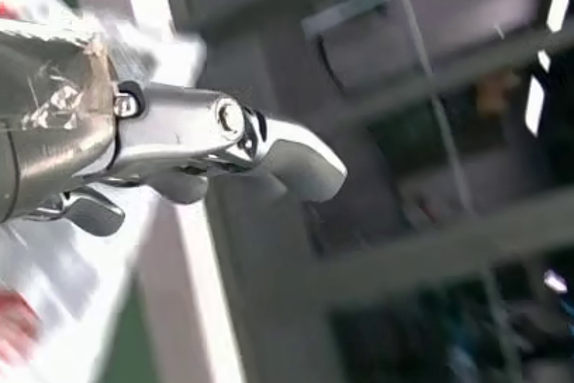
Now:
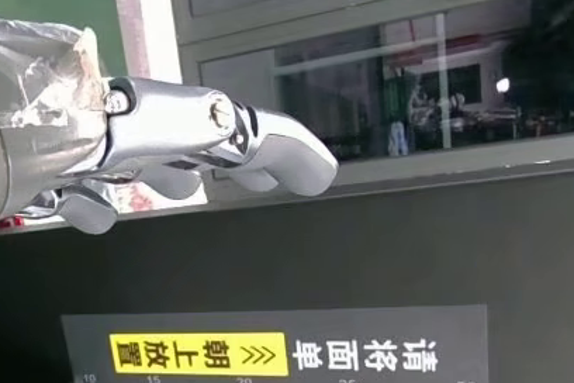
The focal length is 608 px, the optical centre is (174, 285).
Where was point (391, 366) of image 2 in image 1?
out of view
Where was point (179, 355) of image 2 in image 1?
out of view
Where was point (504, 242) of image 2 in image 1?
out of view
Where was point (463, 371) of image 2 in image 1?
out of view
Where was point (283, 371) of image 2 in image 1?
out of view
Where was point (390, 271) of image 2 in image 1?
out of view
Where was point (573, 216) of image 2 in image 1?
out of view
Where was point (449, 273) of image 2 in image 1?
out of view
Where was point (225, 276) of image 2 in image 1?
out of view
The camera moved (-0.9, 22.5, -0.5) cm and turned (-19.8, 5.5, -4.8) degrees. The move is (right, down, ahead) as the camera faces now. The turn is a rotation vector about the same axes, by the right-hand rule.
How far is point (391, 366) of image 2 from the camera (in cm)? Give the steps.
Match in image 1: out of view, so can't triangulate
Estimated depth: about 26.3 cm
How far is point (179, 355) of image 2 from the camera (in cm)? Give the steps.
Match in image 1: out of view, so can't triangulate
Estimated depth: about 30.4 cm
